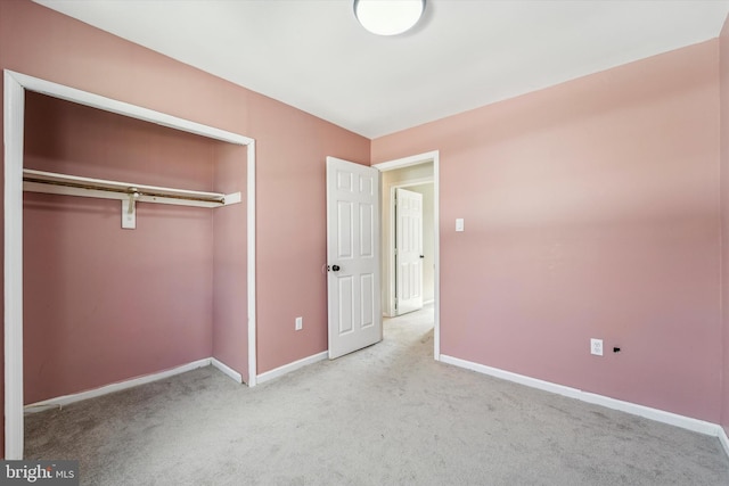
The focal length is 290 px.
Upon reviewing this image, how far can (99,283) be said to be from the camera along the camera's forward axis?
7.55ft

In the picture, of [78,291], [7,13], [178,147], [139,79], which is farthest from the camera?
[178,147]

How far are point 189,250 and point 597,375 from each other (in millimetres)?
3550

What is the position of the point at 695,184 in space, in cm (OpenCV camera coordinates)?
(208, -37, 185)

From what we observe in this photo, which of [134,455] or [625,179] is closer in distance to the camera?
[134,455]

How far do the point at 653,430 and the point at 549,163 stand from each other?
192 cm

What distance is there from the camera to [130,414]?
204cm

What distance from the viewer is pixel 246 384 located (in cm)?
247

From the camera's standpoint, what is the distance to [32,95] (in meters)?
2.01

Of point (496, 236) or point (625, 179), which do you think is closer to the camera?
point (625, 179)

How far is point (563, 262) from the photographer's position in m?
2.30

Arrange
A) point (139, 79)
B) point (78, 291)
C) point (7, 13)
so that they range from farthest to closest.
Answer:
point (78, 291), point (139, 79), point (7, 13)

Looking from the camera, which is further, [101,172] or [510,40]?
[101,172]

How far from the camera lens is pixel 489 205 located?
8.72ft

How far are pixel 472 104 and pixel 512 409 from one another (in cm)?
252

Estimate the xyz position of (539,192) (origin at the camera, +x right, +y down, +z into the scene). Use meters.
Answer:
(1.43, -0.41, 2.40)

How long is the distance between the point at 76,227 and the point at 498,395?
11.3 feet

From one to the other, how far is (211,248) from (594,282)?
3.34 meters

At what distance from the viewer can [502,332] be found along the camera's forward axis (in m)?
2.59

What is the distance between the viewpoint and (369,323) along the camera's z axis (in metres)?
3.36

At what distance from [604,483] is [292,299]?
2360mm

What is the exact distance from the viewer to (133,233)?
97.0 inches

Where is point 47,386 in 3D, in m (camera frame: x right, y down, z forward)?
(-2.24, 1.01, 2.07)
